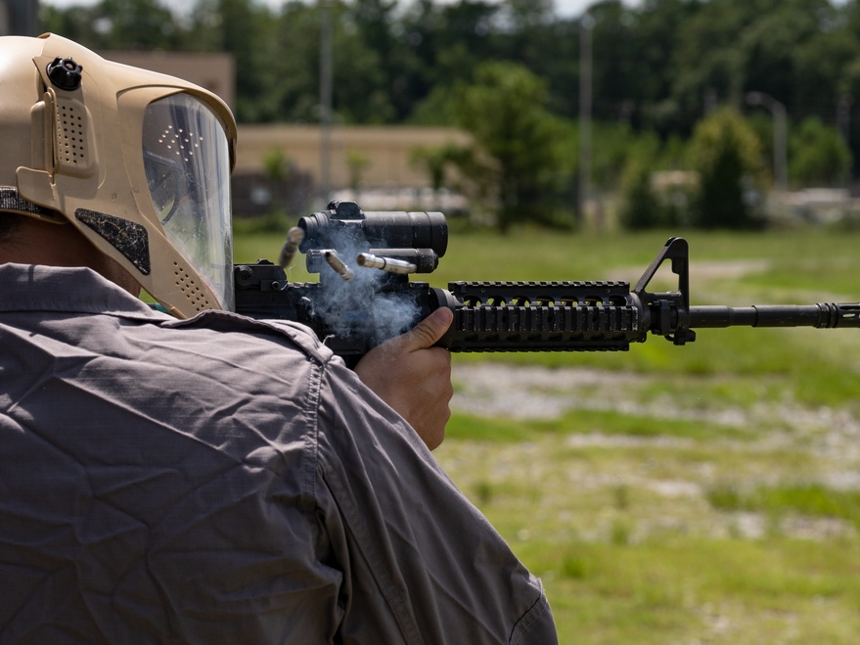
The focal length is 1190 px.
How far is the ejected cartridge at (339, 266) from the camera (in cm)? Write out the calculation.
Edge pixels: (325, 249), (349, 280)
Real span ≈ 7.0 cm
Span in the image = √((349 − 325)² + (280 − 249)²) = 39 px
Distance from the camera = focal length × real span / span in the image = 1190 × 7.0 / 39 = 213.6 cm
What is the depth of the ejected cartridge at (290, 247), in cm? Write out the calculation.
Edge pixels: (300, 227), (281, 267)
Real span ≈ 8.2 cm
Span in the image = √((300 − 281)² + (267 − 227)²) = 44 px
Distance from the camera = focal length × real span / span in the image = 1190 × 8.2 / 44 = 221.8 cm
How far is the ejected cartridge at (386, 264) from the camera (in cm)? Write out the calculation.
Edge pixels: (356, 258), (416, 270)
Real span ≈ 11.5 cm
Span in the image = √((416 − 356)² + (270 − 258)²) = 61 px
Distance from the camera = focal length × real span / span in the image = 1190 × 11.5 / 61 = 224.3 cm
